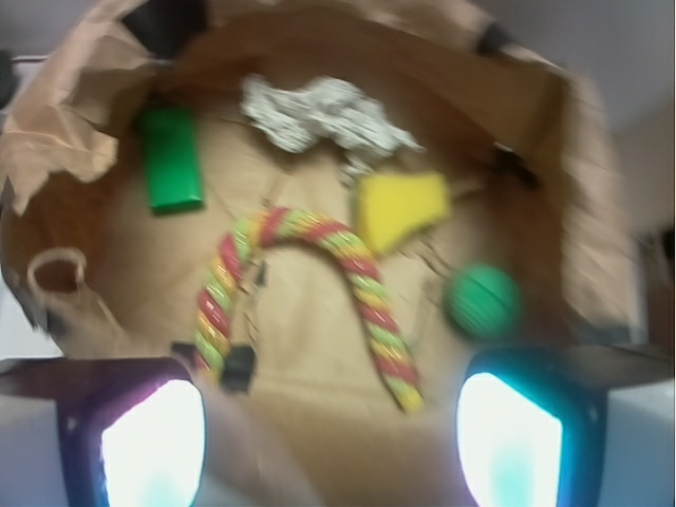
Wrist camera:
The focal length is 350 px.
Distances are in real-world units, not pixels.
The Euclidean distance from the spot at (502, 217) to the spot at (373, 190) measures 0.095 metres.
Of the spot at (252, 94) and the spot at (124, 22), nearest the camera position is the spot at (124, 22).
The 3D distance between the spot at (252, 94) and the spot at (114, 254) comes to 0.125 metres.
